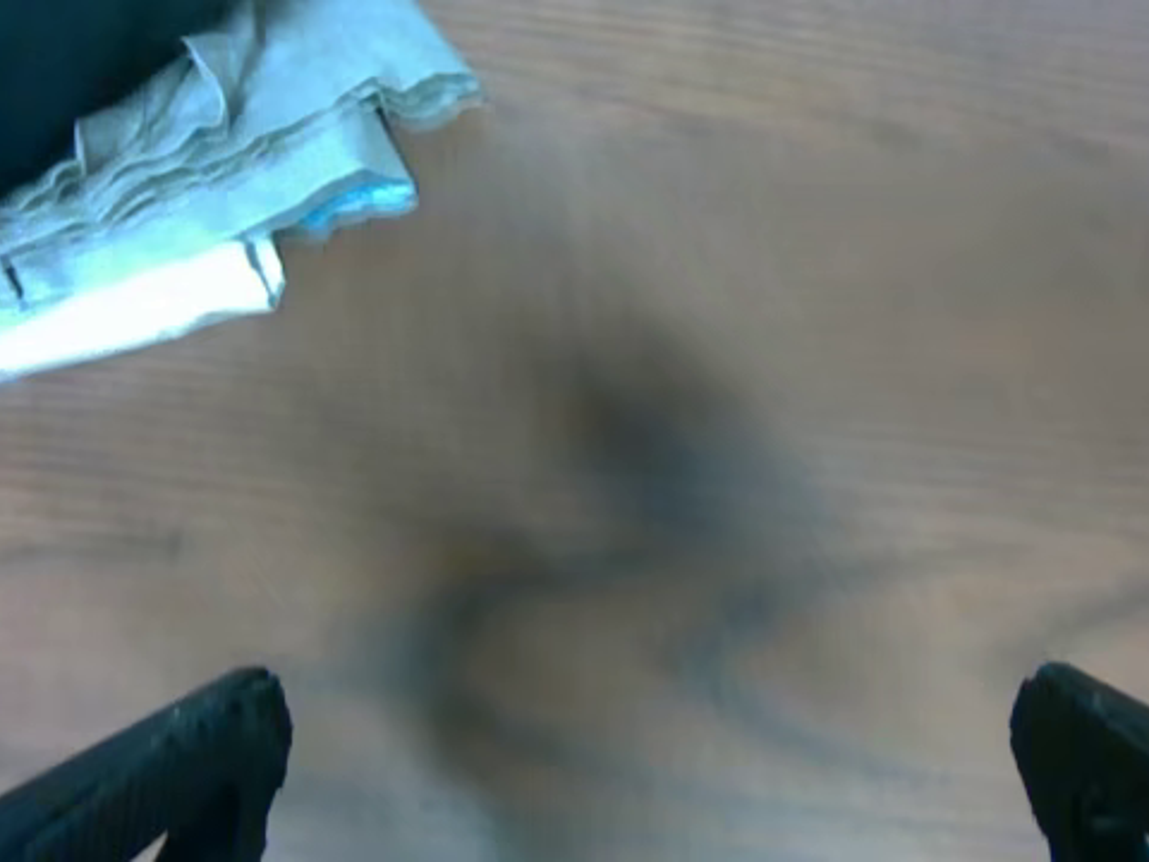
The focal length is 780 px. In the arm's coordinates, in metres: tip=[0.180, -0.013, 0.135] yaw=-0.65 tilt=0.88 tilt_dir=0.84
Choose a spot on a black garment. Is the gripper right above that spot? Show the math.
Black garment: pixel (3, 68)
Spot straight below the gripper: (602, 750)
Error right in the picture ≈ -0.184 m
Error up in the picture ≈ 0.181 m
Picture right, in the arm's axes = (cos(yaw), sin(yaw)) = (cos(-0.65), sin(-0.65)) = (0.796, -0.605)
Picture up, in the arm's axes = (-sin(yaw), cos(yaw)) = (0.605, 0.796)
Move = error right × picture right + error up × picture up = -0.184 × (0.796, -0.605) + 0.181 × (0.605, 0.796) = (-0.037, 0.255) m
Goal = tip + move = (0.180, -0.013) + (-0.037, 0.255) = (0.143, 0.242) m
Distance to move = √((-0.037)² + 0.255²) = 0.258 m
Lined up (within 0.02 m)? 0.258 ≥ 0.02, so no
